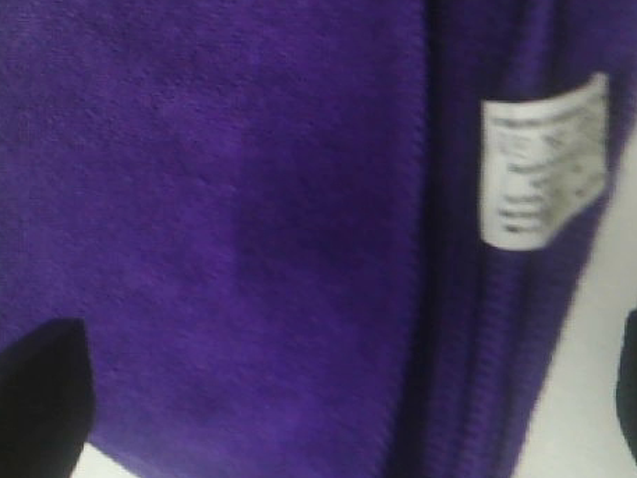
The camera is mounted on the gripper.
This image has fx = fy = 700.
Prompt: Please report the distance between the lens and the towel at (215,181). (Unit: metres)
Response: 0.139 metres

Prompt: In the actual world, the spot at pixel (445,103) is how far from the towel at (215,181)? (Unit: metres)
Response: 0.051 metres

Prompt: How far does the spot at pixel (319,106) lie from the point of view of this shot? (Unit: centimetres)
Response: 12.3 centimetres

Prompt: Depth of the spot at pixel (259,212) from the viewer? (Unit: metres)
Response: 0.135 metres

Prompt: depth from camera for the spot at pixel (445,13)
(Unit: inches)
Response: 4.2 inches

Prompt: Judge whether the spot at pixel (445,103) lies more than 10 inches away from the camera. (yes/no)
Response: no

